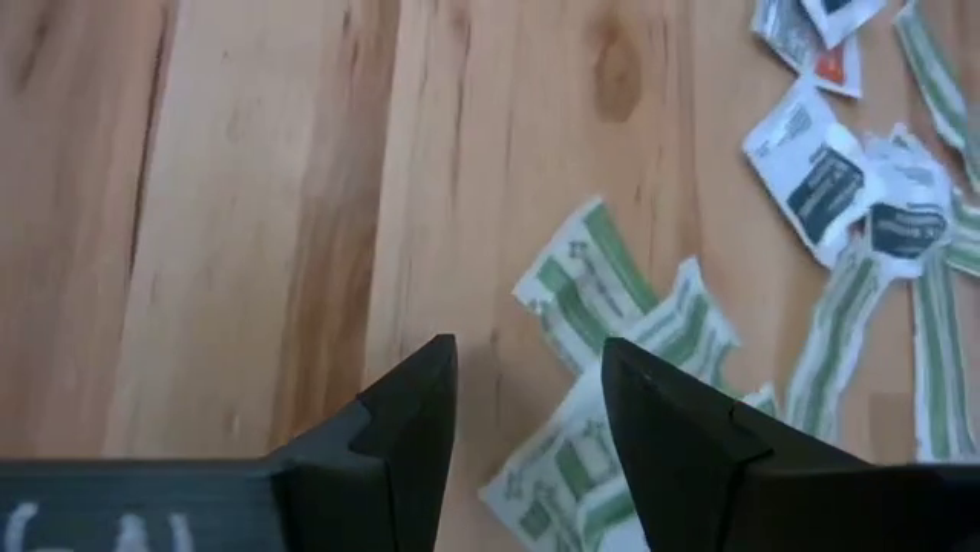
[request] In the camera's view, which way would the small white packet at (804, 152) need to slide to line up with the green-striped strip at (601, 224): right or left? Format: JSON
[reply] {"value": "left"}
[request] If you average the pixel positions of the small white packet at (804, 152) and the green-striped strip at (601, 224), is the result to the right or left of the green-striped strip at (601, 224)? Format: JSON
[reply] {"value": "right"}
